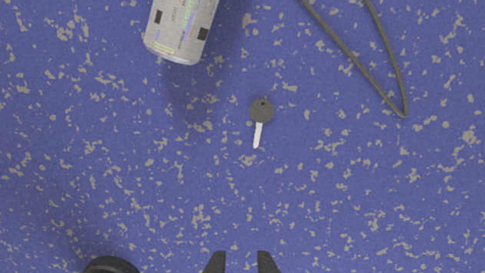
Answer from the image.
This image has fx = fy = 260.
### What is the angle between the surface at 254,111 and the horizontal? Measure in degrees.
0

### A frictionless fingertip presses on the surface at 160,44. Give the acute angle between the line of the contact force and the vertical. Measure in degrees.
7

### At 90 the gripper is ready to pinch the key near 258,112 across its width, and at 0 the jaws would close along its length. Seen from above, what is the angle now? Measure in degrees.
82

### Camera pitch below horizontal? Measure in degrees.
68

